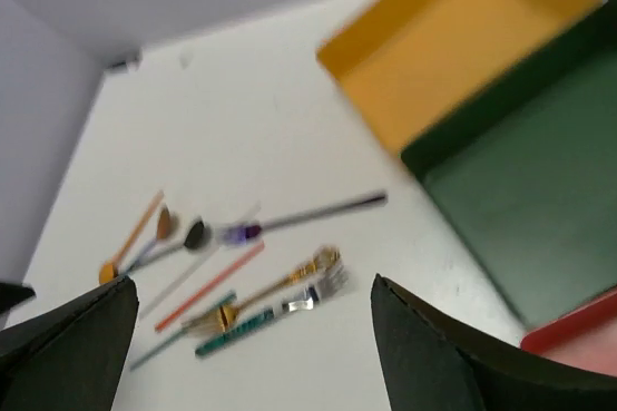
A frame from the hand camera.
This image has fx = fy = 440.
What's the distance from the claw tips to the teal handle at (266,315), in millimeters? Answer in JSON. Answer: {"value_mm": 328}
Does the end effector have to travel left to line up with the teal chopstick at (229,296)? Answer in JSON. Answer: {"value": true}
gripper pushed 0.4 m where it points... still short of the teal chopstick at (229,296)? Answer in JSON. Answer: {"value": false}
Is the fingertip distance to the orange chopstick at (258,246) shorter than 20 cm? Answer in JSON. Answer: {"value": false}
